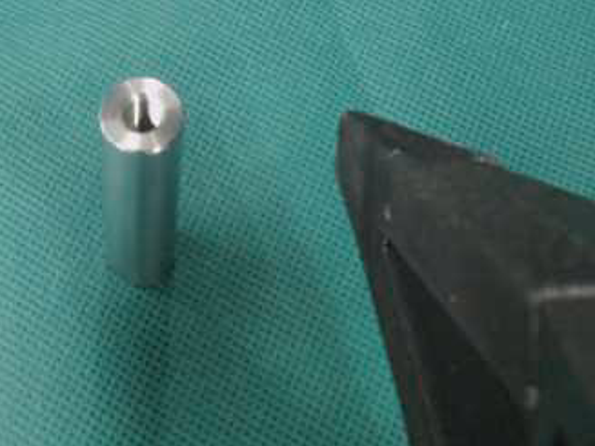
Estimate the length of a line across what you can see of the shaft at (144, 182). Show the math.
Real size ≈ 1.1 cm
Opposite edges: (102, 182), (177, 182)
Size in the image = 177 - 102 = 75 px
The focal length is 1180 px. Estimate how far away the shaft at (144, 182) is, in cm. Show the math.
Depth = focal length × real size / size in the image = 1180 × 1.1 / 75 = 17.3 cm
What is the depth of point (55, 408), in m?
0.185
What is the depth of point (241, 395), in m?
0.186
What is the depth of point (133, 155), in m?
0.156
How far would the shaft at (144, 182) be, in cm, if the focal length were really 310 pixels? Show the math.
Depth = focal length × real size / size in the image = 310 × 1.1 / 75 = 4.5 cm
